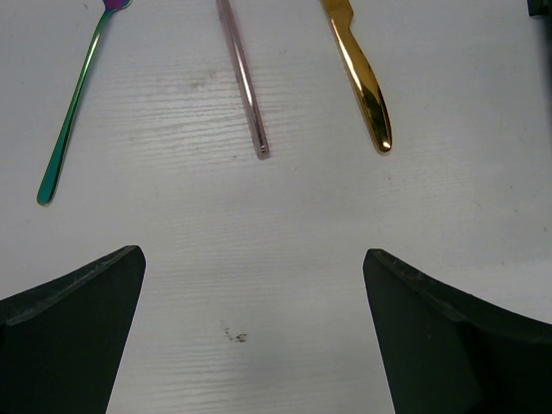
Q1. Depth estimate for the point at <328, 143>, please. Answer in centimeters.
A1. 28 centimeters

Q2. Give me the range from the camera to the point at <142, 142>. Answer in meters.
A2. 0.28 meters

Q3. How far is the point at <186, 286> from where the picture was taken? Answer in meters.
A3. 0.28 meters

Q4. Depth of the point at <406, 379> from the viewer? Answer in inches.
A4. 4 inches

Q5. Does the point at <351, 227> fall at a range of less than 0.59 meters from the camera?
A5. yes

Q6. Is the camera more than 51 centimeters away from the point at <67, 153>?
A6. no

